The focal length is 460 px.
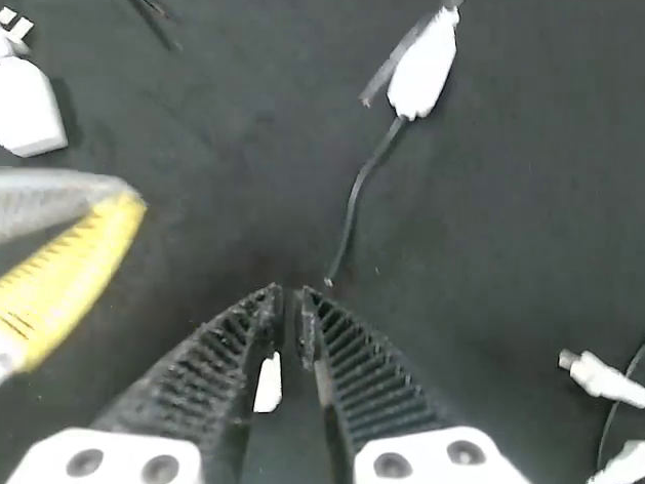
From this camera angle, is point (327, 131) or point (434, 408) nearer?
point (434, 408)

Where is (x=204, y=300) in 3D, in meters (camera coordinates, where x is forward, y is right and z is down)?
(0.276, -0.070, 0.035)

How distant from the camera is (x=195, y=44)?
0.31 m

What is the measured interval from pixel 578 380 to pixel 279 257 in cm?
19.0

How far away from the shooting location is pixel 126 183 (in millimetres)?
286

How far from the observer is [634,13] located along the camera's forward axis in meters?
0.33

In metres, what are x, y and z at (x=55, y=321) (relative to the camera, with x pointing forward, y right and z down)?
(0.152, -0.087, 0.026)

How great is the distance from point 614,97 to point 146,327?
0.34 m

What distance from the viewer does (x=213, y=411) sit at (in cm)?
8.6

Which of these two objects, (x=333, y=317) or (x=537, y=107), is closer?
(x=333, y=317)

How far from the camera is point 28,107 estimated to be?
0.27m

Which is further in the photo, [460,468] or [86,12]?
[86,12]

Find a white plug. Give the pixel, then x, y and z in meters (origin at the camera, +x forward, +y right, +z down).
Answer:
(420,63), at (0.293, 0.062, -0.113)

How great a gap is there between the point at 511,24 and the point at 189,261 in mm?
272

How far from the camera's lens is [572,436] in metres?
0.28

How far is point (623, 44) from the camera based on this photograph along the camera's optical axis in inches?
12.95

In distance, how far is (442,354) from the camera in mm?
281

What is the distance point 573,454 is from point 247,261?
0.22m
